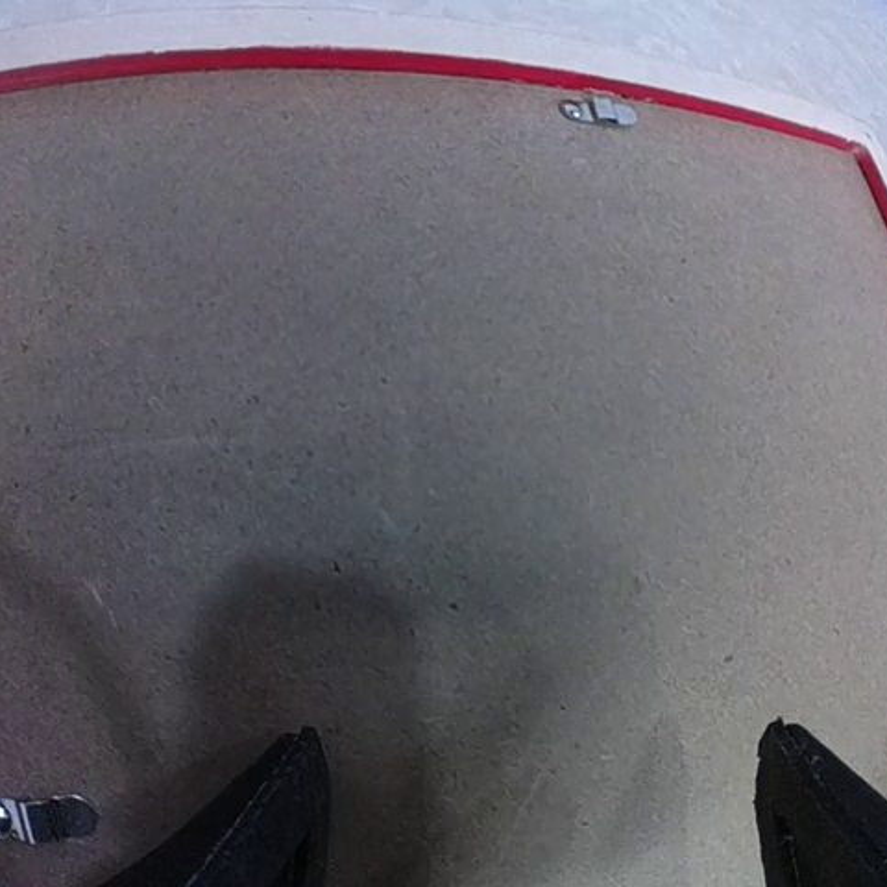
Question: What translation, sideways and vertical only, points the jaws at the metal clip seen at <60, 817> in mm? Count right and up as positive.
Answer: (-79, -1)

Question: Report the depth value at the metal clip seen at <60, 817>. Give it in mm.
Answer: 75

